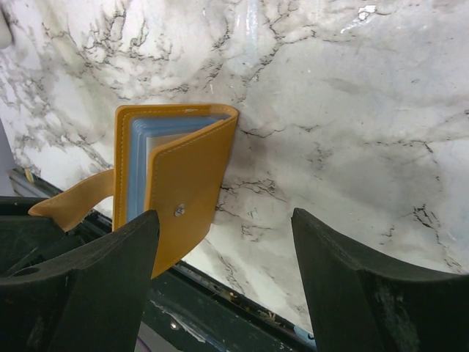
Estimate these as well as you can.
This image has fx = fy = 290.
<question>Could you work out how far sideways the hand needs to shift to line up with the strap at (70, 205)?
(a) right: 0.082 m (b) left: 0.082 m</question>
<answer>(b)</answer>
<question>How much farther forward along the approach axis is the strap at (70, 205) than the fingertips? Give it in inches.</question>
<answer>0.2 in</answer>
